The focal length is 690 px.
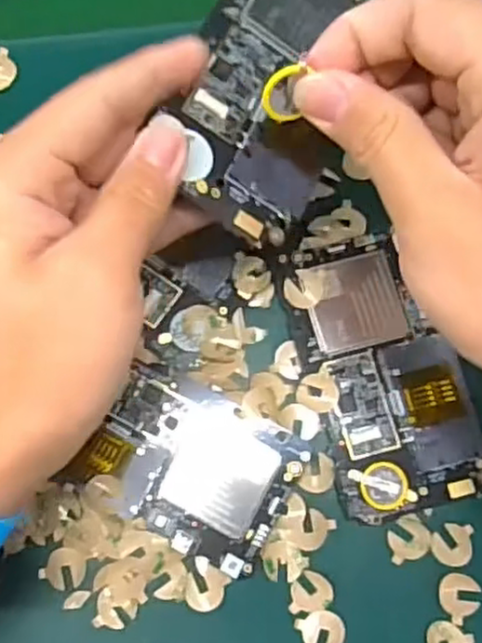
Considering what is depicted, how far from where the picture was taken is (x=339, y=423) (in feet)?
1.02

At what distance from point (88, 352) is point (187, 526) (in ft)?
0.40

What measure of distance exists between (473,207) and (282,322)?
13.3cm

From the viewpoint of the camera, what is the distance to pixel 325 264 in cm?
32.6

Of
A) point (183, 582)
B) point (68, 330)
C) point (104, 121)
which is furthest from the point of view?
point (183, 582)

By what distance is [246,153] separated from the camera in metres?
0.26

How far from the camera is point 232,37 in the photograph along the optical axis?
0.883 feet

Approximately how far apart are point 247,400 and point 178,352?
0.125 ft

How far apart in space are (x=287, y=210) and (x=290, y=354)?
3.19 inches

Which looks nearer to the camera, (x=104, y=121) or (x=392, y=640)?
(x=104, y=121)

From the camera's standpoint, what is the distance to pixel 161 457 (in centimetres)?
30.3

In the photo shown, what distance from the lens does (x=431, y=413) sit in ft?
1.03

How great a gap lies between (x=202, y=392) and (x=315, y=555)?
0.282 ft

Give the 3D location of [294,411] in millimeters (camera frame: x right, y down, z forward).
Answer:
(23, 41, 315)

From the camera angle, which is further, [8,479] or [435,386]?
[435,386]

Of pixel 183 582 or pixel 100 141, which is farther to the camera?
pixel 183 582

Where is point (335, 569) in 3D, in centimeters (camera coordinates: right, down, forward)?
(4.0, 10.7, 30.1)

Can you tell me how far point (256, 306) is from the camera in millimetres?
325

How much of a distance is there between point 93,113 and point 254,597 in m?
0.21

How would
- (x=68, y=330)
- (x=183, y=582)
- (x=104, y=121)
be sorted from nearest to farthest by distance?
(x=68, y=330), (x=104, y=121), (x=183, y=582)

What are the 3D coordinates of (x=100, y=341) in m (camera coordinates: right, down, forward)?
(-0.043, 0.006, 0.210)

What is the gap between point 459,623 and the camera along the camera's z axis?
299 millimetres

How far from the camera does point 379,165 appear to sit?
0.22m
